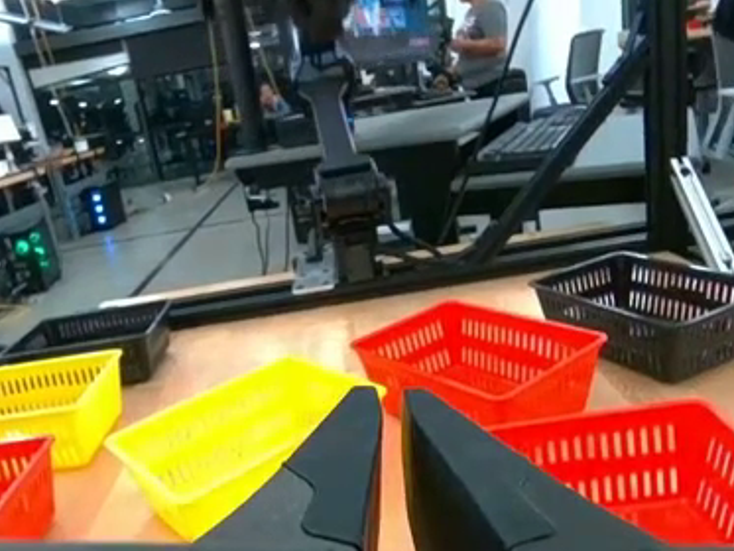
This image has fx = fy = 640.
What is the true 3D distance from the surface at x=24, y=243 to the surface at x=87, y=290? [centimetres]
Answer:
Approximately 89.3 cm.
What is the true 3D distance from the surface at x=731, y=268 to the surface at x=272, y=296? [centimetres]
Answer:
Approximately 50.2 cm.
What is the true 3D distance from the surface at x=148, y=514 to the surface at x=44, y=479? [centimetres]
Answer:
Approximately 7.2 cm.
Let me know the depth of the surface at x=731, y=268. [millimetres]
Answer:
Approximately 675 mm.
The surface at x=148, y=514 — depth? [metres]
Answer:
Approximately 0.406 m.
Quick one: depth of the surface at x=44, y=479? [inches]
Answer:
Approximately 15.6 in.
